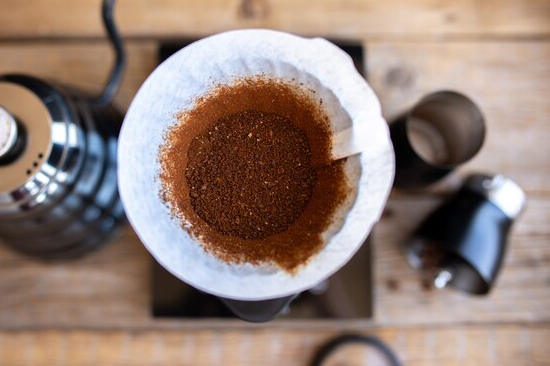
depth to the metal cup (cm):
47.1
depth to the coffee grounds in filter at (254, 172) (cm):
36.6
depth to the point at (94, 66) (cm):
48.4
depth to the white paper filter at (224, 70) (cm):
37.1
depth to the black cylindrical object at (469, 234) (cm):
43.5
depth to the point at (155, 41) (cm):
48.6
